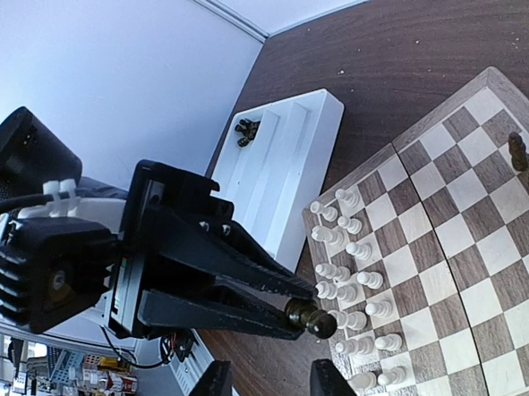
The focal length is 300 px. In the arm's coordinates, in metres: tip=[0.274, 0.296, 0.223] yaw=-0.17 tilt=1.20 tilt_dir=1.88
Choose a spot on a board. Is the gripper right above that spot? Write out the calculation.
Board: pixel (455, 221)
Where the gripper would land: (448, 357)
Offset right in the picture ≈ 0.033 m
Offset up in the picture ≈ 0.108 m
Picture right, in the arm's axes = (cos(yaw), sin(yaw)) = (cos(-0.17), sin(-0.17)) = (0.986, -0.169)
Picture up, in the arm's axes = (-sin(yaw), cos(yaw)) = (0.169, 0.986)
Move = offset right × picture right + offset up × picture up = 0.033 × (0.986, -0.169) + 0.108 × (0.169, 0.986) = (0.051, 0.101) m
Goal = tip + move = (0.274, 0.296) + (0.051, 0.101) = (0.325, 0.397) m
Distance to move = √(0.051² + 0.101²) = 0.113 m
Lined up (within 0.02 m)? 0.113 ≥ 0.02, so no
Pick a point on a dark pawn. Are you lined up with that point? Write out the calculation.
Dark pawn: pixel (516, 147)
Where the gripper would land: (448, 357)
Offset right in the picture ≈ 0.109 m
Offset up in the picture ≈ 0.123 m
Picture right, in the arm's axes = (cos(yaw), sin(yaw)) = (cos(-0.17), sin(-0.17)) = (0.986, -0.169)
Picture up, in the arm's axes = (-sin(yaw), cos(yaw)) = (0.169, 0.986)
Move = offset right × picture right + offset up × picture up = 0.109 × (0.986, -0.169) + 0.123 × (0.169, 0.986) = (0.128, 0.103) m
Goal = tip + move = (0.274, 0.296) + (0.128, 0.103) = (0.402, 0.399) m
Distance to move = √(0.128² + 0.103²) = 0.164 m
Lined up (within 0.02 m)? 0.164 ≥ 0.02, so no
